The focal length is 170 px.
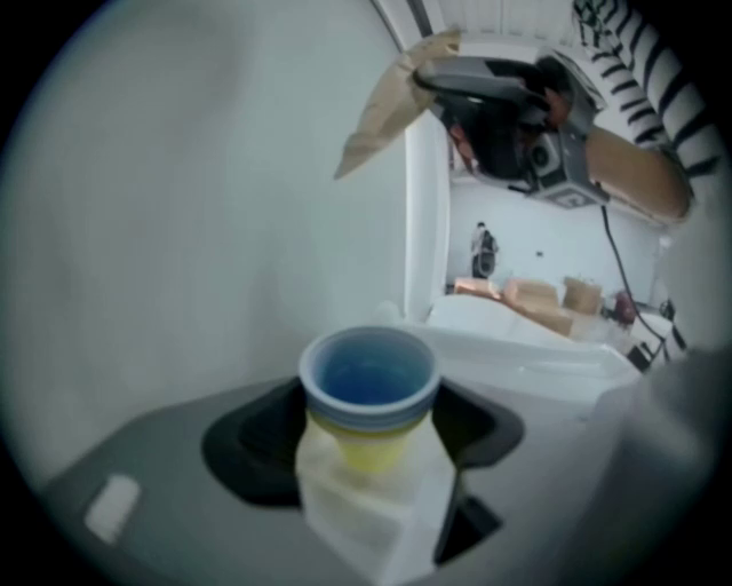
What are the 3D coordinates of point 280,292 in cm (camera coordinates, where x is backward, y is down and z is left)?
(-27.3, 0.1, 14.7)

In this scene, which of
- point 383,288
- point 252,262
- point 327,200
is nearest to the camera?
point 252,262

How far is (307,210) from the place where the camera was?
296 millimetres

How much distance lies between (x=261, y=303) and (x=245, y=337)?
0.055 m

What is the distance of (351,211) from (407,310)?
0.839m

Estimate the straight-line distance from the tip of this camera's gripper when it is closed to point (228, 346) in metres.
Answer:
0.219

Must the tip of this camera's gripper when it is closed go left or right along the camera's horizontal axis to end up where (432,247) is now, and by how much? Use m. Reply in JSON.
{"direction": "right", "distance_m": 0.377}

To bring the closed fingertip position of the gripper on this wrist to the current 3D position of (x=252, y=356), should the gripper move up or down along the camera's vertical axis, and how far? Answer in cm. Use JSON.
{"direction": "down", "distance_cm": 4.7}

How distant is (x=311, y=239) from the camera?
32.1cm

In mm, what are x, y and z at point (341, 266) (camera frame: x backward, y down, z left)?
(-431, -66, 67)

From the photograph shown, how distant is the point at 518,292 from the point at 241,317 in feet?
6.889

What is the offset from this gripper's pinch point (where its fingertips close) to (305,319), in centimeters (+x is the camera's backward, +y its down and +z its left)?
(-23.0, 0.4, 13.5)

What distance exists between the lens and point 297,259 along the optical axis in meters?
0.297

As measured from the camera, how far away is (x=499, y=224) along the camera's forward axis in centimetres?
291.5

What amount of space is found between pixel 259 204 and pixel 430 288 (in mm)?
1002

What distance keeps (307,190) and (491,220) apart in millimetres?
3984

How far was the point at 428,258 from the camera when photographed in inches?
39.24

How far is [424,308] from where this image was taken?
1.093m

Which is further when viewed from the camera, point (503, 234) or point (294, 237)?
point (503, 234)

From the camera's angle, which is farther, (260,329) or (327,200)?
(327,200)

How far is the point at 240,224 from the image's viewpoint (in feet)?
0.629

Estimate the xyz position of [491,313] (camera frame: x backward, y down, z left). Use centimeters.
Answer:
(-104.7, 14.5, -85.6)

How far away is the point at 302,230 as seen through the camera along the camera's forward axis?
295mm

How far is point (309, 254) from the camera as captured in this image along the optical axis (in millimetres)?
324

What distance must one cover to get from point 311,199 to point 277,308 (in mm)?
213

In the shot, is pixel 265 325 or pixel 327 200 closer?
pixel 265 325

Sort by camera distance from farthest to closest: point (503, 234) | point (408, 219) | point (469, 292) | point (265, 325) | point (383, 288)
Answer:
point (503, 234), point (469, 292), point (408, 219), point (383, 288), point (265, 325)
